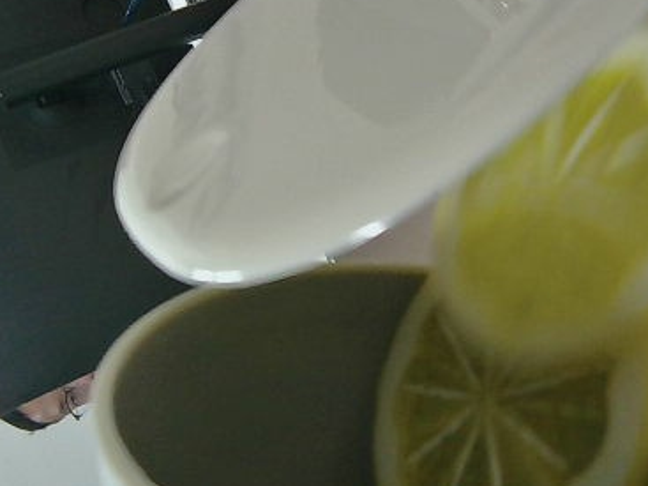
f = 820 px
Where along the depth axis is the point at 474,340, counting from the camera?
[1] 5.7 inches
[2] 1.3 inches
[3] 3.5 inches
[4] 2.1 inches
1

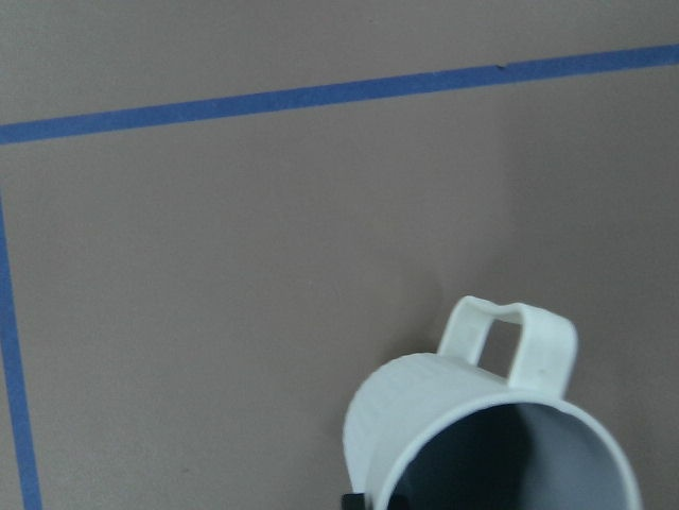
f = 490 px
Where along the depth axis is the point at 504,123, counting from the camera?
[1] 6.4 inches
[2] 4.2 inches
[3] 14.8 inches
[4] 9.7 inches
4

